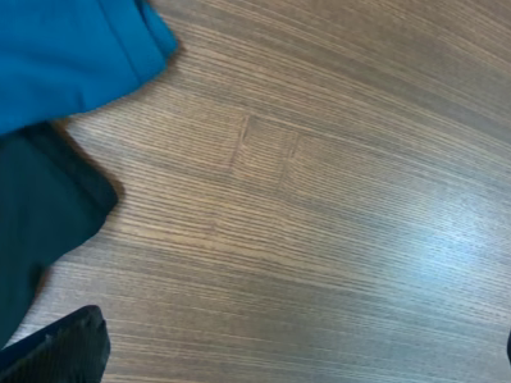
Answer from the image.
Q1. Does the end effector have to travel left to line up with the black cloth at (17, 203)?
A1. yes

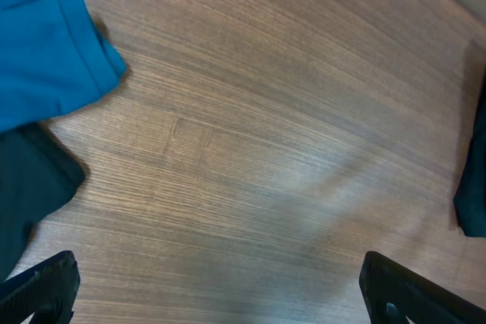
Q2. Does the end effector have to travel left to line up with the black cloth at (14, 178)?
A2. yes

